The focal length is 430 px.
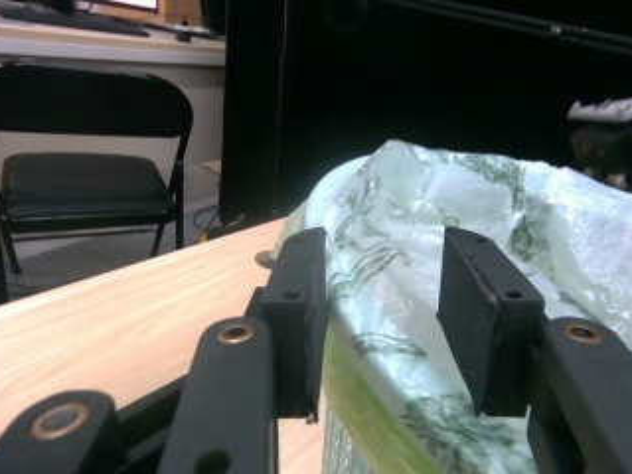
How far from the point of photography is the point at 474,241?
0.099 meters

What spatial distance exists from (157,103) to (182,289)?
67.7cm

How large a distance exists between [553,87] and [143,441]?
4.272 feet

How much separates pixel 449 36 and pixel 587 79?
1.352 ft

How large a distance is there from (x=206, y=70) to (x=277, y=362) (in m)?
1.915

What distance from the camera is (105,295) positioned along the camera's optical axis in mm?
481

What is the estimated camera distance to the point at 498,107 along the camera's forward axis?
47.46 inches

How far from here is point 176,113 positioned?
3.517 feet

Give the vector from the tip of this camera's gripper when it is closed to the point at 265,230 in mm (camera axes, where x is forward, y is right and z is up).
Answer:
(560, -94, 18)

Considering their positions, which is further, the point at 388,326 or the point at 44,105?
the point at 44,105

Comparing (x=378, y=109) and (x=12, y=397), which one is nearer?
(x=12, y=397)

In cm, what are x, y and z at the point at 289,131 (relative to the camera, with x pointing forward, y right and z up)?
(175.8, -10.5, 43.0)

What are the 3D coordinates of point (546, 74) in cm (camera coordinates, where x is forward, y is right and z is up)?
(110.4, 61.7, 43.7)

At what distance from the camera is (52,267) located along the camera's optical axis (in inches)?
60.65

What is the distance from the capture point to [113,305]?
0.468 meters

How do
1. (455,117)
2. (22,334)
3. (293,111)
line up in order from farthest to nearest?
1. (293,111)
2. (455,117)
3. (22,334)

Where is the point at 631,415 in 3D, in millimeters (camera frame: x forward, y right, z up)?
(49, 38, -22)

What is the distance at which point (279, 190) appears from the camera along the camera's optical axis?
1.879m

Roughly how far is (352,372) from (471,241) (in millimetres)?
43

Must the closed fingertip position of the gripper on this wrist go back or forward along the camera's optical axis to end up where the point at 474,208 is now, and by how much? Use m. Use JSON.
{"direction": "forward", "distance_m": 0.093}

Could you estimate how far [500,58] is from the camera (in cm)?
117.3

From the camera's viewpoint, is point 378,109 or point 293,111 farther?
point 293,111

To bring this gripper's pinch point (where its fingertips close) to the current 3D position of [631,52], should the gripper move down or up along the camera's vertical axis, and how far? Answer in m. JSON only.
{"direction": "up", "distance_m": 0.452}

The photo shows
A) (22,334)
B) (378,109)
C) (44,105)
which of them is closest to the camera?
(22,334)

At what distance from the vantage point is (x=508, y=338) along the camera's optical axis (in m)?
0.073

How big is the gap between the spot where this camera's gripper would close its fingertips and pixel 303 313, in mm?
43

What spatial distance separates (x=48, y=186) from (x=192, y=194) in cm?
102.8
